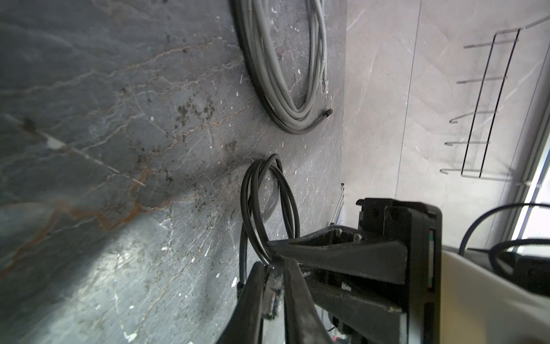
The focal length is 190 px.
The surface at <294, 72> is at a depth of 250 mm.
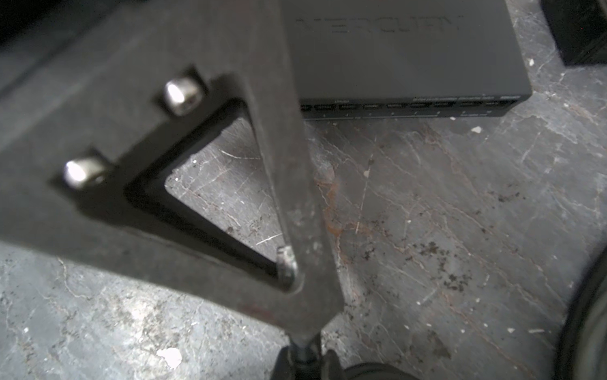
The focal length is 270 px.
The surface at <574, 33> is at a depth of 181 mm.
